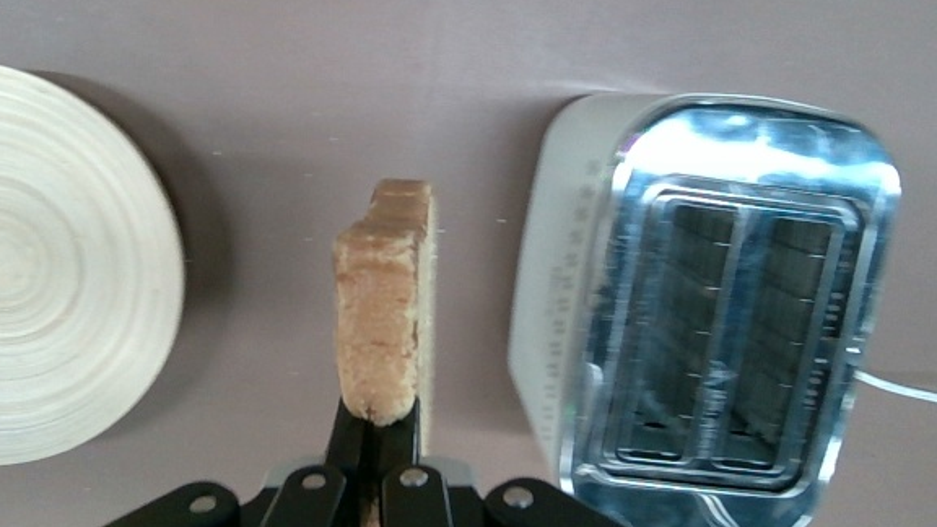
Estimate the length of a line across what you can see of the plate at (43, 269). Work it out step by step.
Real size ~ 28.4 cm
Edges: (39, 78), (39, 457)
Size in the image = 457 - 78 = 379 px
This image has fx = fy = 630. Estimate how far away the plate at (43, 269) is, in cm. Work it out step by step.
Distance from the camera = focal length * real size / size in the image = 630 * 28.4 / 379 = 47.2 cm
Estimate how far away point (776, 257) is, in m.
0.357
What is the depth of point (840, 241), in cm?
32.0
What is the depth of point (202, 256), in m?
0.494
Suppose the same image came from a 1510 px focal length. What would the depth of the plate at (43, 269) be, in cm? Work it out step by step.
Distance from the camera = focal length * real size / size in the image = 1510 * 28.4 / 379 = 113.2 cm
